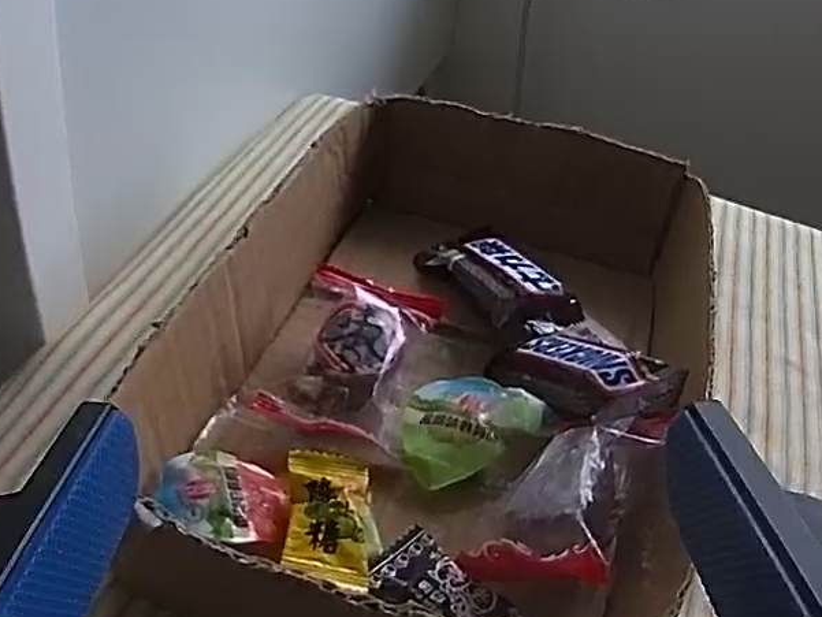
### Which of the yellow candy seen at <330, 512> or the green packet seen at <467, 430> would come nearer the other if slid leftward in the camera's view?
the green packet

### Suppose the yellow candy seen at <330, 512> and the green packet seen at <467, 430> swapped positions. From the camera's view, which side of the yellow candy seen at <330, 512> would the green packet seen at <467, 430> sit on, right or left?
left

